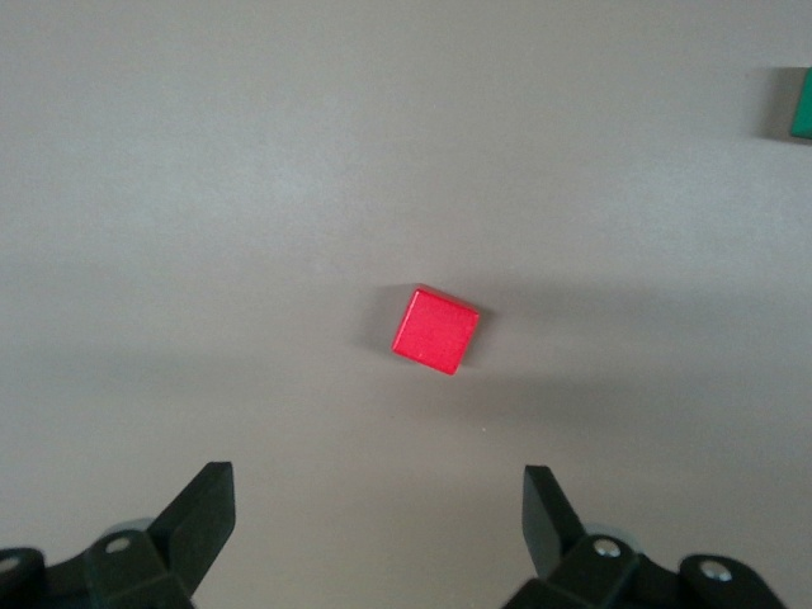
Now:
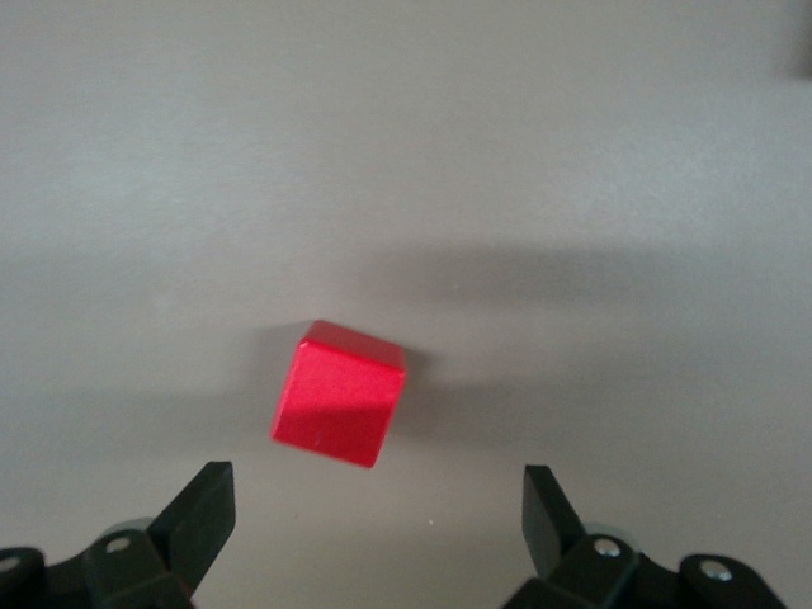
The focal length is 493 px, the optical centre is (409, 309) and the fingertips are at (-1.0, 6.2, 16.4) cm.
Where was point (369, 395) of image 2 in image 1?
[455, 327]
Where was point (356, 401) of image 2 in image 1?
[447, 330]
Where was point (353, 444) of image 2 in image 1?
[442, 358]
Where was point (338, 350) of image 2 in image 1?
[437, 297]
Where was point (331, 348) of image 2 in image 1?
[433, 296]
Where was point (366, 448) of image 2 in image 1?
[450, 361]
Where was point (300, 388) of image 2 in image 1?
[412, 320]
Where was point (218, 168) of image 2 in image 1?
[363, 180]
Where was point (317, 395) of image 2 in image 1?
[423, 325]
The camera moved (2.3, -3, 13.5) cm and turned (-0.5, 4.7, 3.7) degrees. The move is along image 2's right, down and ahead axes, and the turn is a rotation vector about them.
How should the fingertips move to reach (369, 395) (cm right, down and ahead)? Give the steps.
Same point in image 1: (455, 327)
Lens distortion: small
With the camera's turn undone = (455, 327) rotated by (0.5, -4.7, -3.7) degrees = (415, 321)
Parallax in y = 321 − 395 = -74 px
Pixels from centre = 321 − 309 = 12 px
Depth = (focal length × move down − pixels from centre × move ahead) / parallax = (493 × (-3) − 12 × 13.5) / (-74) = (-1479 − 162) / (-74) = -1641 / (-74) = 22.2 cm
Right of the camera = (x − centre x) × depth / focal length = (369 − 409) × 22.2 / 493 = -1.8 cm
Down from the camera = (y − centre y) × depth / focal length = (395 − 309) × 22.2 / 493 = 3.9 cm
Offset = (right, down, depth) − fingertips = (-1.8, 3.9, 22.2) − (-1.0, 6.2, 16.4) = (-0.8, -2.3, 5.8) cm
Between the fingers? no
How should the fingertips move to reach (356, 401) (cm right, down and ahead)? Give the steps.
Same point in image 1: (447, 330)
Lens distortion: small
With the camera's turn undone = (447, 330) rotated by (0.5, -4.7, -3.7) degrees = (408, 324)
Parallax in y = 324 − 401 = -77 px
Pixels from centre = 324 − 309 = 15 px
Depth = (focal length × move down − pixels from centre × move ahead) / parallax = (493 × (-3) − 15 × 13.5) / (-77) = (-1479 − 202.5) / (-77) = -1681.5 / (-77) = 21.8 cm
Right of the camera = (x − centre x) × depth / focal length = (356 − 409) × 21.8 / 493 = -2.3 cm
Down from the camera = (y − centre y) × depth / focal length = (401 − 309) × 21.8 / 493 = 4.1 cm
Offset = (right, down, depth) − fingertips = (-2.3, 4.1, 21.8) − (-1.0, 6.2, 16.4) = (-1.3, -2.1, 5.4) cm
Between the fingers? no
